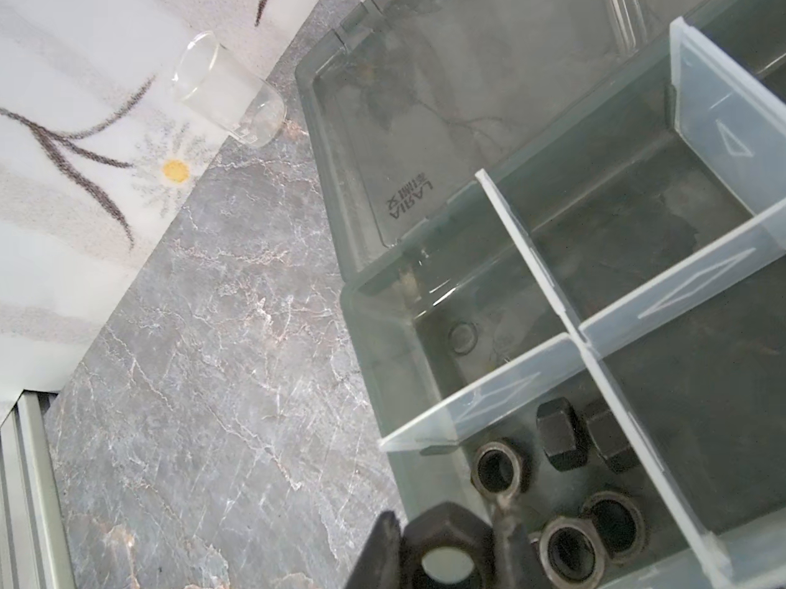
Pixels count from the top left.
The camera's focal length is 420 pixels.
is the smoky-grey plastic organizer box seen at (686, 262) more right than the gripper fingers
True or false? -> true
State the lateral offset of the stray black hex nut seen at (562, 438) with respect to the gripper tips. Use centimetres. -> right by 4.2
Teleop check: in the wrist view, should I jog up or down to line up with the smoky-grey plastic organizer box, and how far in centimetres? -> up by 4.5
How much more forward travel do the fingers need to be level with the stray black hex nut seen at (562, 438) in centimetres? Number only. -> 4.8
